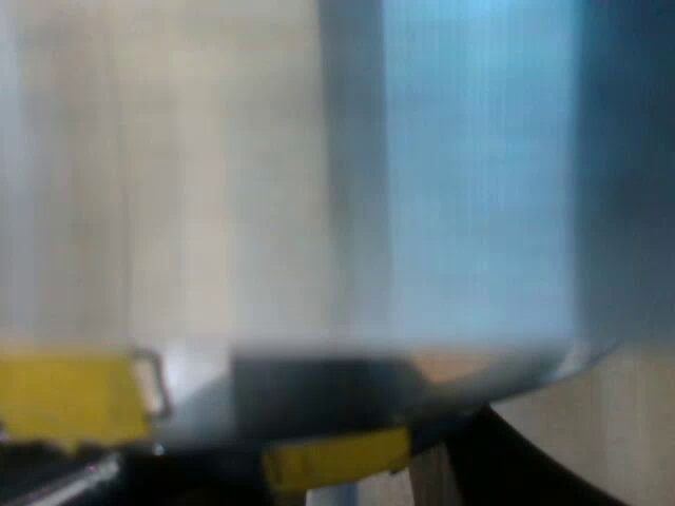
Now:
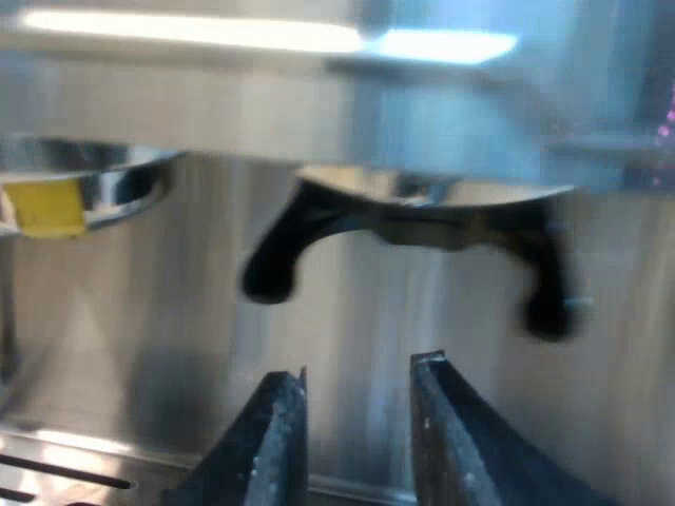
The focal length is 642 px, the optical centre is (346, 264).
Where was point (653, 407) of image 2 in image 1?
out of view
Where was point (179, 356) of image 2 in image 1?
out of view
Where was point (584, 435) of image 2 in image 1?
out of view
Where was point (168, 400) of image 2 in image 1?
out of view
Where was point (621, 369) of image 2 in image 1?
out of view
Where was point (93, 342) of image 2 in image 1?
out of view
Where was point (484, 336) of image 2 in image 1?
out of view
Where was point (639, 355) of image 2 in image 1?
out of view
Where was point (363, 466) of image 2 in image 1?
out of view
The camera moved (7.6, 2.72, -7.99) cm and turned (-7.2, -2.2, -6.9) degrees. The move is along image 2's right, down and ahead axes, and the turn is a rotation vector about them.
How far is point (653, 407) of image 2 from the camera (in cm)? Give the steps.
Match in image 1: out of view, so can't triangulate
Depth ≈ 22.2 cm
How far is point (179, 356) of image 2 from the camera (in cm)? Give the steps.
Match in image 1: out of view, so can't triangulate
Depth ≈ 25.4 cm
